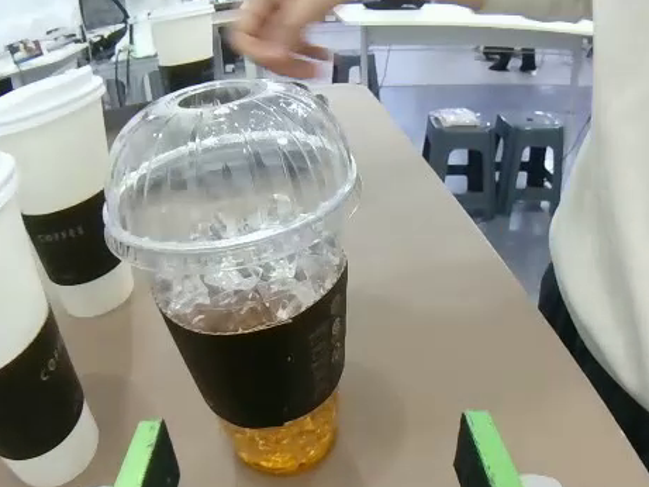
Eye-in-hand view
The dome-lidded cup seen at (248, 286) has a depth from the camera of 16.0 centimetres.
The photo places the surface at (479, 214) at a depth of 222.3 centimetres.
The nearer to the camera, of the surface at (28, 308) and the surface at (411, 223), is the surface at (28, 308).
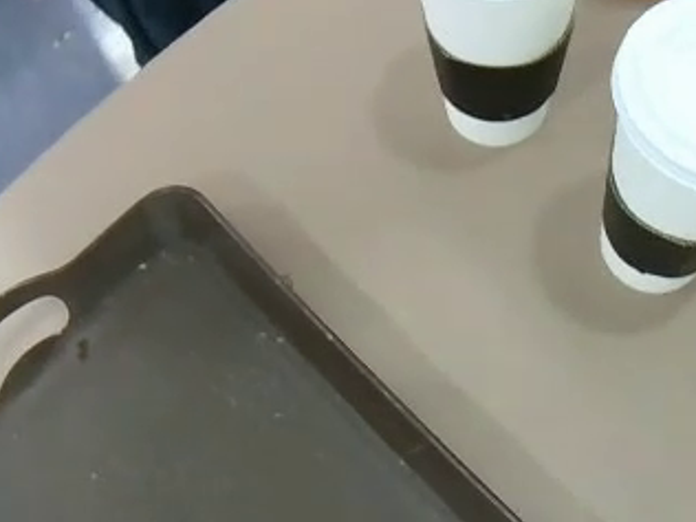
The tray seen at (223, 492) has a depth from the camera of 40.7 centimetres.
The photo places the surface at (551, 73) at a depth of 39.4 centimetres.
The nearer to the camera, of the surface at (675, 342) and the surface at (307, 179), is the surface at (675, 342).
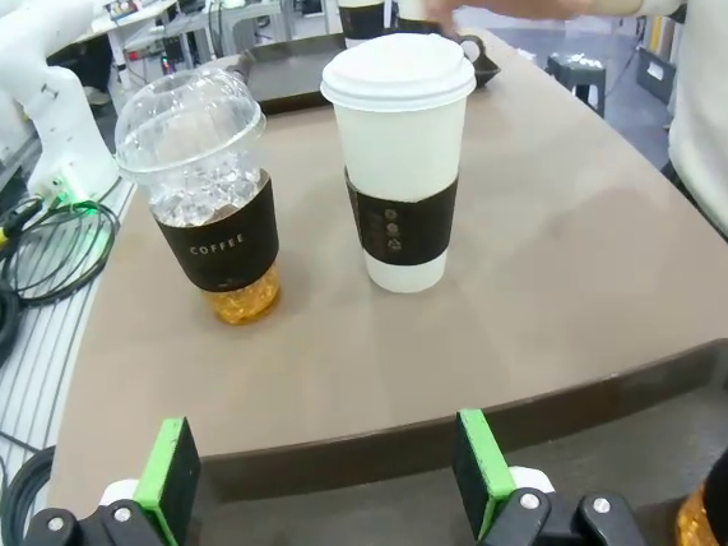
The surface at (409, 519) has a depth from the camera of 21.9 centimetres.
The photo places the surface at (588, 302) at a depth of 31.7 centimetres.
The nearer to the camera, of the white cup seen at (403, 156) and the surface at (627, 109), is the white cup seen at (403, 156).
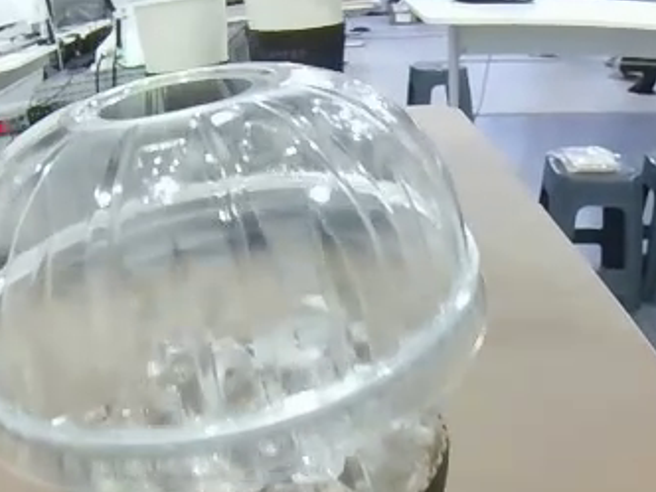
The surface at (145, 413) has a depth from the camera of 8.7 centimetres.
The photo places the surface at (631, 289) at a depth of 208.0 centimetres.
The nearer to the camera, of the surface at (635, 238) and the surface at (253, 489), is the surface at (253, 489).
